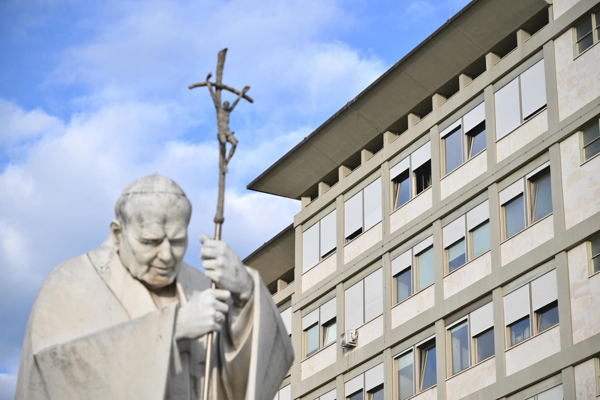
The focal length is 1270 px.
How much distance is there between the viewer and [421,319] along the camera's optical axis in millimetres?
43562

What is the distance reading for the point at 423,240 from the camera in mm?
44844

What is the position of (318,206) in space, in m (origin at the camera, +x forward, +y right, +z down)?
(52.09, 0.77, 0.25)

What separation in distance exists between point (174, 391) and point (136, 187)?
1.44 m

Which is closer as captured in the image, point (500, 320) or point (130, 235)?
point (130, 235)

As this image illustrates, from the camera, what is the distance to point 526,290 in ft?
127

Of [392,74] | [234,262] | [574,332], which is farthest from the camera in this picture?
[392,74]

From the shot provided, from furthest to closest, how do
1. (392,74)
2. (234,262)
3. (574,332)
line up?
(392,74) → (574,332) → (234,262)

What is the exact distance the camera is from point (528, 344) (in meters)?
38.1

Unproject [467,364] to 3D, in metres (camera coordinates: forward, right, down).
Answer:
(40.97, 5.40, 5.30)

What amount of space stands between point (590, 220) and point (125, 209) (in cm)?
2981

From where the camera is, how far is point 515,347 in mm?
38594

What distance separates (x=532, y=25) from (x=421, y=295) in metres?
9.98

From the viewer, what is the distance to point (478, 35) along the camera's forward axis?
43.2m

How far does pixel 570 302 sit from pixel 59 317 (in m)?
29.9

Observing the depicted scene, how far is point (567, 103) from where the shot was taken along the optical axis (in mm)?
39531

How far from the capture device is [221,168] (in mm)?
8688

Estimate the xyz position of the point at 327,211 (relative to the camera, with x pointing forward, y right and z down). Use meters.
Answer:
(51.69, 1.10, 0.47)

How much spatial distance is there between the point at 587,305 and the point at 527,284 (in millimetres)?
2960

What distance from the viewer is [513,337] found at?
1540 inches

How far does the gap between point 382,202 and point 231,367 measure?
38991 mm

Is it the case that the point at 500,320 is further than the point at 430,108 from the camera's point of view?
No

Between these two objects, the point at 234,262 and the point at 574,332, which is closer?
the point at 234,262
